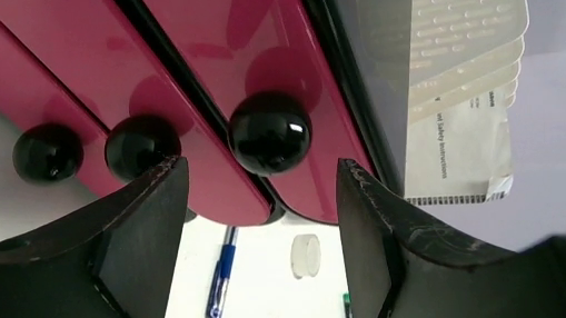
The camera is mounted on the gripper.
Query: depth from camera for the blue pen near (221, 275)
Tell me briefly.
Result: 37.6 cm.
Query: Is the black round knob near (270, 127)'s width under 5.2 cm?
Result: yes
